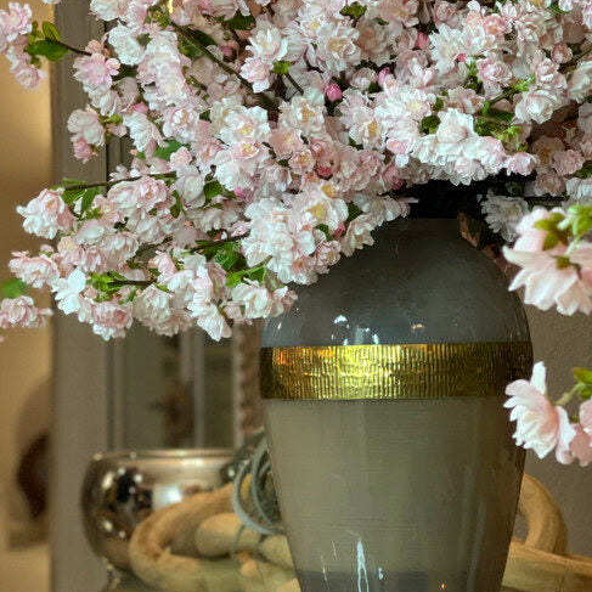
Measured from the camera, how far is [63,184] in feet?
3.97

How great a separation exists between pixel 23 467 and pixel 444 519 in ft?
15.6

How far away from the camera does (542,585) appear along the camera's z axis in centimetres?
140

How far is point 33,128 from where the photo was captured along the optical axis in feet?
20.1

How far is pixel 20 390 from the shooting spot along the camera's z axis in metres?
6.01

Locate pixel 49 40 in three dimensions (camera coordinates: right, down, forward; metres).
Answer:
(-0.18, -0.18, 1.19)

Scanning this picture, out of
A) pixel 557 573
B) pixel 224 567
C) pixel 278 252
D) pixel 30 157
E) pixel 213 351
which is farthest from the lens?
pixel 30 157

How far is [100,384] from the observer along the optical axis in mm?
4103

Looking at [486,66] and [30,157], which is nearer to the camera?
[486,66]

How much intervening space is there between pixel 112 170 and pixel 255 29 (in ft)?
0.76

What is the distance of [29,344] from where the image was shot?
6038mm

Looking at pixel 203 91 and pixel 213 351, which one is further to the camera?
pixel 213 351

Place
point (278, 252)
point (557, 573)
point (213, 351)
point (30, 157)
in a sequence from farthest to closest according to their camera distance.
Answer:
point (30, 157) → point (213, 351) → point (557, 573) → point (278, 252)

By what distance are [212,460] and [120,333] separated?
0.86 meters

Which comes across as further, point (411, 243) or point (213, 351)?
point (213, 351)

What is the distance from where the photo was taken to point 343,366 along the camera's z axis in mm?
1149

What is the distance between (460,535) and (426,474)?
5cm

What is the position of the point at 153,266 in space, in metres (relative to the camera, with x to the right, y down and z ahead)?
(-0.10, -0.02, 1.16)

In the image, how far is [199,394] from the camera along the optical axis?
421 centimetres

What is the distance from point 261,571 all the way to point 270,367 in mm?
478

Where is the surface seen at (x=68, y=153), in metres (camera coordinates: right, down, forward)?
(-0.26, -0.16, 1.91)

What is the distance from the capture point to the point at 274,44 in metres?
1.10

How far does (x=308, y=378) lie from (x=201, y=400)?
3063mm
